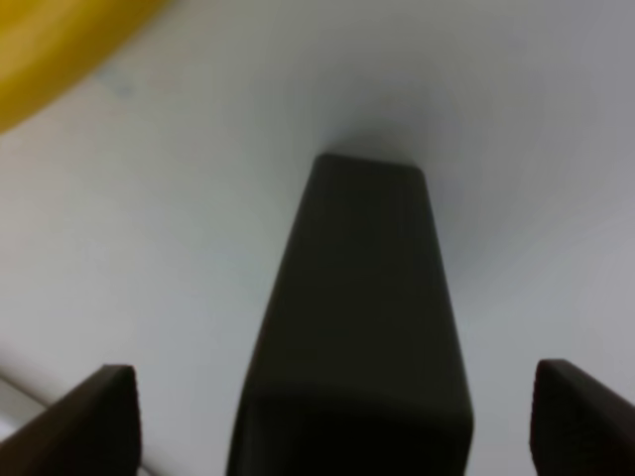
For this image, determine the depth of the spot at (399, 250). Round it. About 12 cm
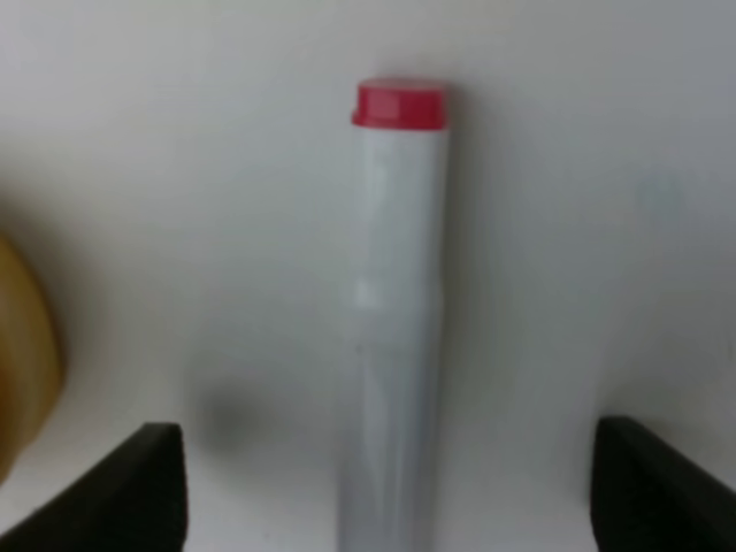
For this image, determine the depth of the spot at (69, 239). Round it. About 12 cm
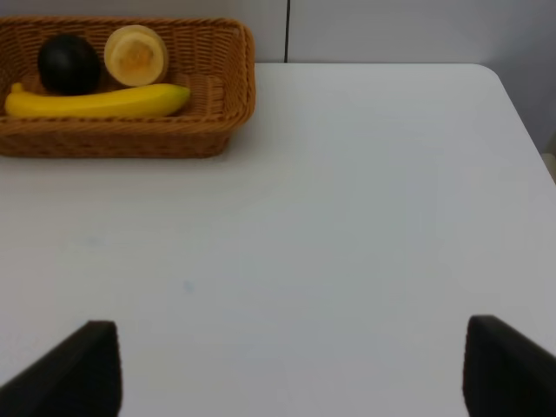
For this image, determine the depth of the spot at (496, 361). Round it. About 10 cm
